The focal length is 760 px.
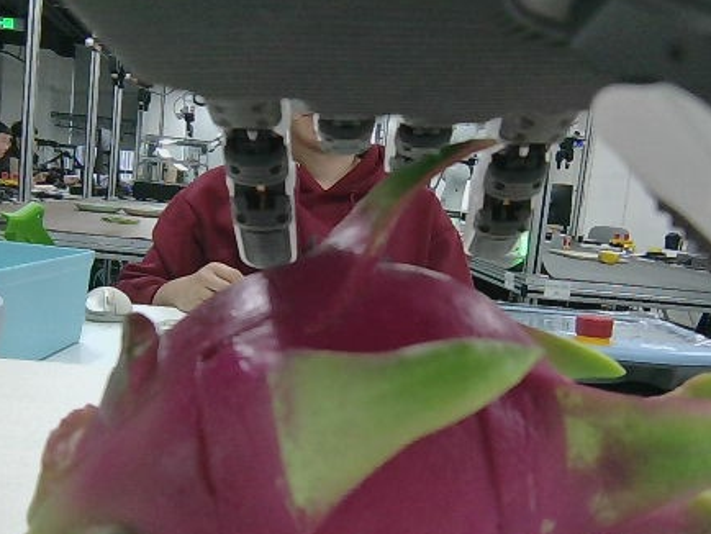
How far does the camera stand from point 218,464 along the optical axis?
0.131 meters

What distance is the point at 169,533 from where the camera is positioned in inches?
5.21

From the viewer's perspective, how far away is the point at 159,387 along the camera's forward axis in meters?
0.147

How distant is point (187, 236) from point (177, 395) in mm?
1217

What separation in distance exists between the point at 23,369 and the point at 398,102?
377 mm

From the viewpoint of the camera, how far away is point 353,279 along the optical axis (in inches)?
6.36

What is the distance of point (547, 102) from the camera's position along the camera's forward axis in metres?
0.101

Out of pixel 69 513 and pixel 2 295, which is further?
pixel 2 295

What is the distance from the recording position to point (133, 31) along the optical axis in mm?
90

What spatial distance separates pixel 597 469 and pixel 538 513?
0.048 ft

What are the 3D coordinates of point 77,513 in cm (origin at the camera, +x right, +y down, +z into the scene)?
(-5.2, 4.7, 14.1)

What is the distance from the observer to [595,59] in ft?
0.281

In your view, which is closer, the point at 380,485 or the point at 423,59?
the point at 423,59

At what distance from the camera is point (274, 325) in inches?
5.94

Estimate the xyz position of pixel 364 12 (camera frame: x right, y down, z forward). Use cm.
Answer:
(0.1, -2.8, 8.5)

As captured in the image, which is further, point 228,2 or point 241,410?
point 241,410

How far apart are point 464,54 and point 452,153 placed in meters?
0.086

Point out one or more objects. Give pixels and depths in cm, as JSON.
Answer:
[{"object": "dragon fruit", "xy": [366, 510], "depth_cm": 13.3}]
